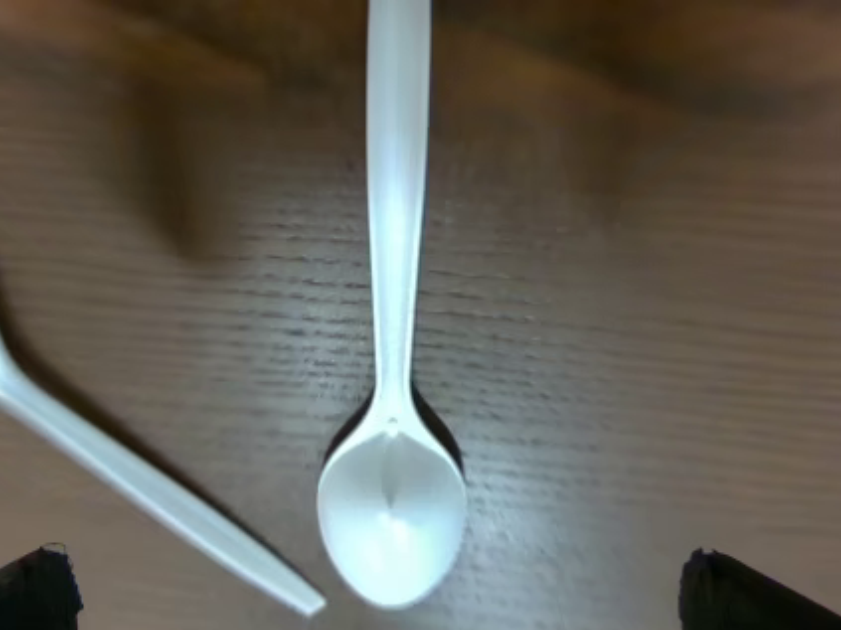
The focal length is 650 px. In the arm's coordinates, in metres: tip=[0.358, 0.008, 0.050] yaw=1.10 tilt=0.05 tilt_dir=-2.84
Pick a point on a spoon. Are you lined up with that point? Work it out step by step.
Spoon: at (390, 487)
Where the gripper would land: (377, 401)
Error right in the image ≈ 0.003 m
Error up in the image ≈ -0.021 m
Image right, in the arm's axes = (cos(yaw), sin(yaw)) = (cos(1.10), sin(1.10)) = (0.454, 0.891)
Image up, in the arm's axes = (-sin(yaw), cos(yaw)) = (-0.891, 0.454)
Move = error right · image right + error up · image up = 0.003 · (0.454, 0.891) + (-0.021) · (-0.891, 0.454) = (0.020, -0.007) m
Goal = tip + move = (0.358, 0.008) + (0.020, -0.007) = (0.378, 0.001) m
Distance to move = √(0.020² + (-0.007)²) = 0.021 m
Lined up (within 0.02 m)? 0.021 ≥ 0.02, so no
